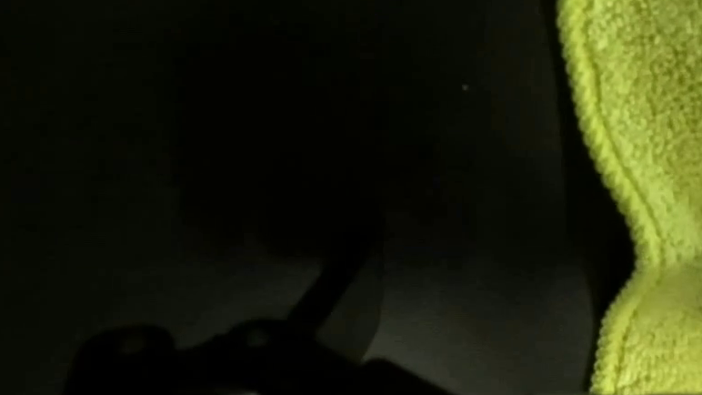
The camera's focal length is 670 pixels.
the point at <625, 353> depth - 15.4 cm
straight-line distance the point at <635, 207> to the point at <402, 42> - 6.4 cm
distance from camera to the point at <213, 33> - 14.6 cm
